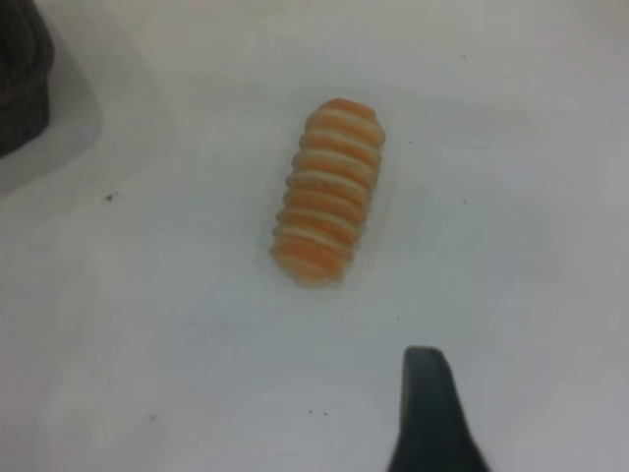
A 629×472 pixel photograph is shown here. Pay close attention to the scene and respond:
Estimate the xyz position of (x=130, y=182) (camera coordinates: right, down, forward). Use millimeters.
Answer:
(-142, -47, 477)

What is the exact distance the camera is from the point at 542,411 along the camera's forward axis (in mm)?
401

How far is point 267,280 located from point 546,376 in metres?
0.204

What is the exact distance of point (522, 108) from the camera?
49.2 centimetres

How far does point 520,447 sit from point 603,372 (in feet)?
0.260

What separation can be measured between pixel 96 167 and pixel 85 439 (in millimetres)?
209

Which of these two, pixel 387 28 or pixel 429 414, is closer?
pixel 429 414

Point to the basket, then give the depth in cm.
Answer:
(21, 89), 43.1 cm

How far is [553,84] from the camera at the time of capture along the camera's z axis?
1.640ft

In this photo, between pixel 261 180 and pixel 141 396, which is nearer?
pixel 141 396

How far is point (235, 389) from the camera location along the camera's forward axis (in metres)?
0.412

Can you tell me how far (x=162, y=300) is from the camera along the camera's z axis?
0.439 m

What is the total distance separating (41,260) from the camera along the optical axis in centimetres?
45.4

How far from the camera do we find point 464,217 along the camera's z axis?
0.456m

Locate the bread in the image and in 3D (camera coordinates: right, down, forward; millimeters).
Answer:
[326, 189], at (13, -37, 426)

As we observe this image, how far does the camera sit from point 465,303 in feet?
1.413

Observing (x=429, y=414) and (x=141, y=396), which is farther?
(x=141, y=396)

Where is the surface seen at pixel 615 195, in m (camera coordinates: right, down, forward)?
(0.233, -0.035, 0.460)

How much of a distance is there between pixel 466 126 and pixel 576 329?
0.179 m
